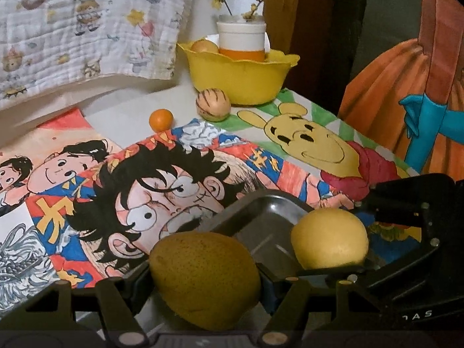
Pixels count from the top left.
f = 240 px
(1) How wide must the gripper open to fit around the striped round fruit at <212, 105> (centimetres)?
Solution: 5.1 cm
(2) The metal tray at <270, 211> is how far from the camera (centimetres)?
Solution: 23.5 cm
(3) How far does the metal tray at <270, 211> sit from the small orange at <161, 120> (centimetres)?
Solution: 19.3 cm
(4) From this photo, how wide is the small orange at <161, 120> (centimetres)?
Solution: 3.5 cm
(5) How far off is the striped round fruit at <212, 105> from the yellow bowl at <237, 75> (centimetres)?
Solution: 7.0 cm
